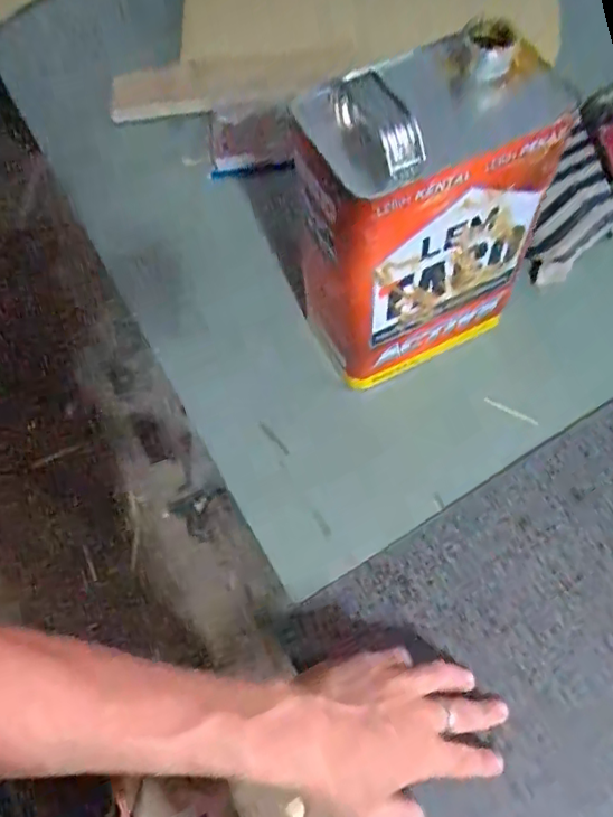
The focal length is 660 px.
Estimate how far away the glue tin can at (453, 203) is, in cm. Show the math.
Edge pixels: (432, 41), (430, 358)
Physical size: about 24.2 cm
Apparent size = sqrt((432 - 430)^2 + (358 - 41)^2) = 317 px
Distance = focal length * physical size / apparent size = 660 * 24.2 / 317 = 50.4 cm
